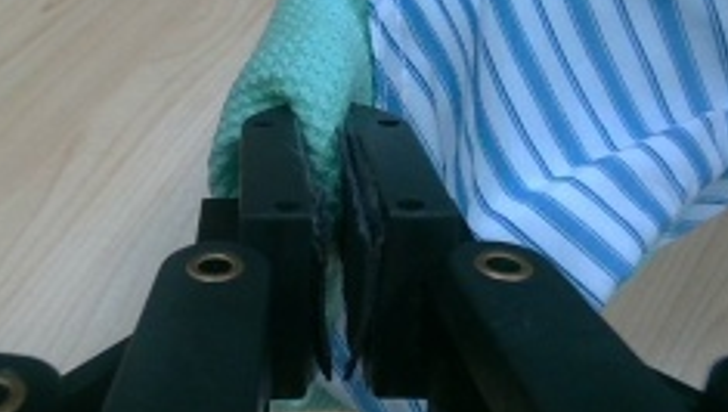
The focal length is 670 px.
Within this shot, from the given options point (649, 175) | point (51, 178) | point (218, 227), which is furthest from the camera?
point (51, 178)

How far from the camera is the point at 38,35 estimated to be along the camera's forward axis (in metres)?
0.281

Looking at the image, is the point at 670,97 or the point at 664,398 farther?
the point at 670,97

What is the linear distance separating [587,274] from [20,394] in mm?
92

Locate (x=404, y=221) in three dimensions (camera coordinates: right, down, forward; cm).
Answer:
(0.4, 0.2, 8.2)

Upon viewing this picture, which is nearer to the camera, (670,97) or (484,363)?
(484,363)

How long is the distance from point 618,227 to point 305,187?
2.46 inches

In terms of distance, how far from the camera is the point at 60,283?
230 mm

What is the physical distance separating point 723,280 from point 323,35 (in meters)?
0.189

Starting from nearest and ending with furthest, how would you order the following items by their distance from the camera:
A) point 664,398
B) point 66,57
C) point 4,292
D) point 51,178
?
point 664,398
point 4,292
point 51,178
point 66,57

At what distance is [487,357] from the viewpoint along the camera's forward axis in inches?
2.64

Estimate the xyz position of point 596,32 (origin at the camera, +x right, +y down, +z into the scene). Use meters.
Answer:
(0.043, -0.033, 0.132)

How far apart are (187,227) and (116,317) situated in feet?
0.134

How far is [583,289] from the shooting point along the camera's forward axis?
0.391 feet

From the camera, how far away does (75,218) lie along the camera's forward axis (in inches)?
9.53

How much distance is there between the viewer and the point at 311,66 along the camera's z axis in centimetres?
11.5

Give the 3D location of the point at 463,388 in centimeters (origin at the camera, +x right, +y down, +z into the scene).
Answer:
(1.1, 2.0, 7.7)

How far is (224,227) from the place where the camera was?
0.090 meters

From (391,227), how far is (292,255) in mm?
13

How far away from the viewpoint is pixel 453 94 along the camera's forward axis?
13.5 cm

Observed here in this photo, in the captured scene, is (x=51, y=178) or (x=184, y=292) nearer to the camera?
(x=184, y=292)

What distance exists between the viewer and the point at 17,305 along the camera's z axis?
0.225 metres
